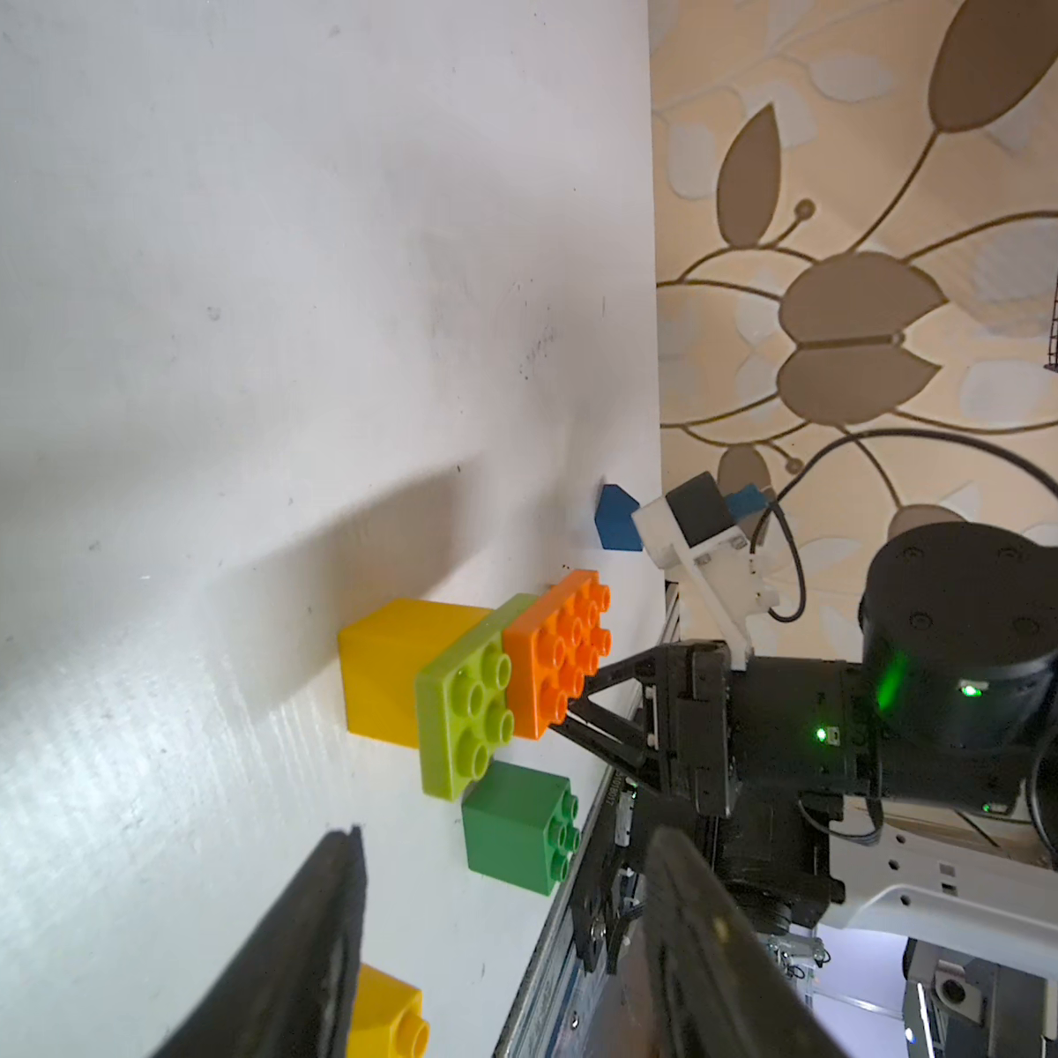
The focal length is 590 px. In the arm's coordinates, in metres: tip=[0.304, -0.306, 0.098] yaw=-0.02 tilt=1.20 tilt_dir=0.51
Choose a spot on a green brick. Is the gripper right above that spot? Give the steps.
Green brick: pixel (523, 806)
Where the gripper would land: (165, 779)
Error right in the picture: about 0.143 m
Error up in the picture: about -0.056 m
Picture right, in the arm's axes = (cos(yaw), sin(yaw)) = (cos(-0.02), sin(-0.02)) = (1.000, -0.020)
Picture up, in the arm's axes = (-sin(yaw), cos(yaw)) = (0.020, 1.000)
Move = error right * picture right + error up * picture up = 0.143 * (1.000, -0.020) + (-0.056) * (0.020, 1.000) = (0.142, -0.059) m
Goal = tip + move = (0.304, -0.306) + (0.142, -0.059) = (0.446, -0.365) m
Distance to move = sqrt(0.142^2 + (-0.059)^2) = 0.154 m
Lined up (within 0.02 m)? 0.154 >= 0.02, so no
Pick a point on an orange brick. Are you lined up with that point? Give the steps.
Orange brick: pixel (558, 644)
Where the gripper would land: (165, 779)
Error right in the picture: about 0.078 m
Error up in the picture: about 0.020 m
Picture right, in the arm's axes = (cos(yaw), sin(yaw)) = (cos(-0.02), sin(-0.02)) = (1.000, -0.020)
Picture up, in the arm's axes = (-sin(yaw), cos(yaw)) = (0.020, 1.000)
Move = error right * picture right + error up * picture up = 0.078 * (1.000, -0.020) + 0.020 * (0.020, 1.000) = (0.078, 0.018) m
Goal = tip + move = (0.304, -0.306) + (0.078, 0.018) = (0.382, -0.288) m
Distance to move = sqrt(0.078^2 + 0.018^2) = 0.080 m
Lined up (within 0.02 m)? 0.080 >= 0.02, so no
